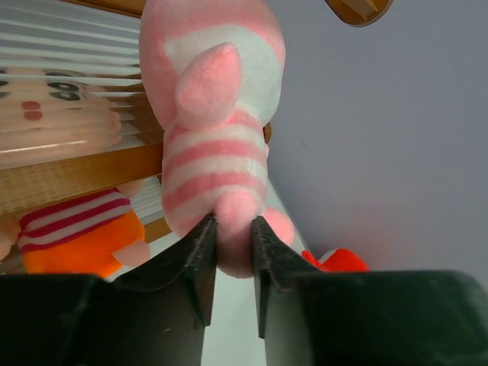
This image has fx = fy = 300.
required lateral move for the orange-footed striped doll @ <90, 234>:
left
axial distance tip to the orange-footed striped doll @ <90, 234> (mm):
21
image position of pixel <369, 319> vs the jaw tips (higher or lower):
lower
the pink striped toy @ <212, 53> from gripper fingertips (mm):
79
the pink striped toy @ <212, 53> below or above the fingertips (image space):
above
